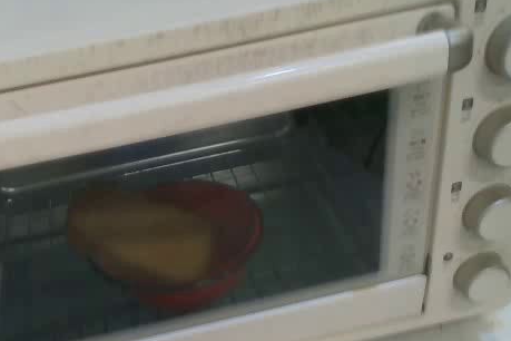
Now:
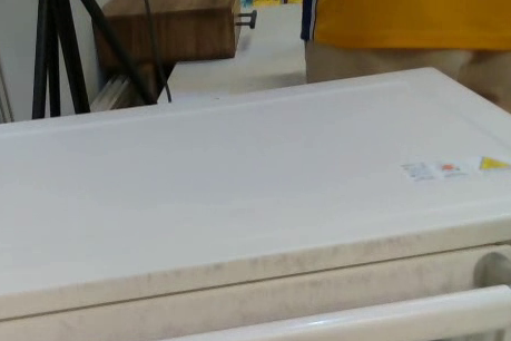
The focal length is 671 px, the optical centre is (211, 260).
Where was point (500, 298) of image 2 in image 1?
[434, 42]
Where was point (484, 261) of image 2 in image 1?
[425, 20]
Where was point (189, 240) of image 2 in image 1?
[133, 17]
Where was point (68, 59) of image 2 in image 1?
out of view
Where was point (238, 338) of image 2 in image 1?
[181, 96]
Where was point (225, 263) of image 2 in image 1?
[167, 32]
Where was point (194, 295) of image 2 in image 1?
[139, 69]
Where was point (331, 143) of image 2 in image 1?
out of view
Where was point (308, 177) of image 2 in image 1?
out of view
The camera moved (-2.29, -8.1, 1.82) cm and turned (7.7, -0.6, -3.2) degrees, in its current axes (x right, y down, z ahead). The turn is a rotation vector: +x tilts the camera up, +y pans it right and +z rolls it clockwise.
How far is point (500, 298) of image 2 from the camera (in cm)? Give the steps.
Match in image 1: (434, 42)
Lens distortion: small
With the camera's turn undone = (434, 42) rotated by (-7.7, 0.6, 3.2) degrees = (444, 150)
Disparity in y = 150 − 298 = -148 px
Pixels from centre = 150 − 260 = -110 px
Depth = (focal length × move down − pixels from centre × move ahead) / disparity = (671 × (-8.1) − (-110) × 1.82) / (-148) = (-5435.1 − (-200.2)) / (-148) = -5234.9 / (-148) = 35.4 cm
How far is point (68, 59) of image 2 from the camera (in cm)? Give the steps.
Match in image 1: out of view, so can't triangulate
Estimated depth ≈ 99.9 cm
